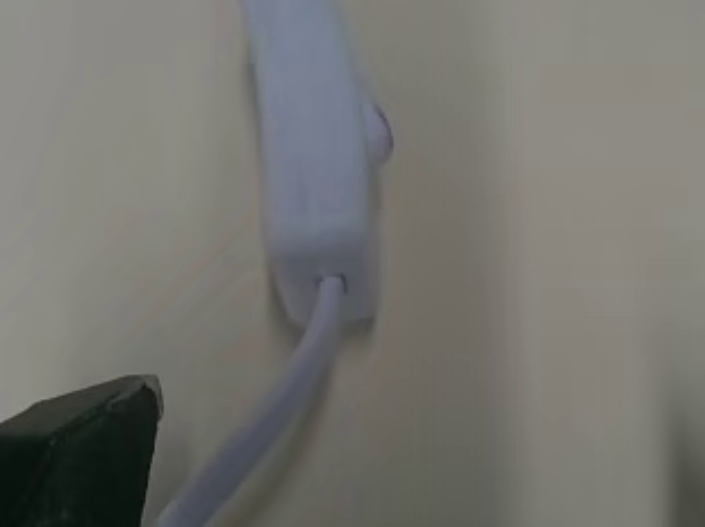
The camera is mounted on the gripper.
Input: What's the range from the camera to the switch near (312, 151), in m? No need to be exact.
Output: I'd say 0.13 m.
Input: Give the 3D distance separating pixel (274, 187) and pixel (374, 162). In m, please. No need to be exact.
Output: It's about 0.02 m.
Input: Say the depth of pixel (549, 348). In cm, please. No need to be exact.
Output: The camera is 14 cm from pixel (549, 348).
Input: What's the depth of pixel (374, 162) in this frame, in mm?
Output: It's 138 mm away.
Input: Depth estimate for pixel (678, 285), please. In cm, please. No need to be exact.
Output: Its depth is about 14 cm.
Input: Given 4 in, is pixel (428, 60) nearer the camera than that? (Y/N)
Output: N
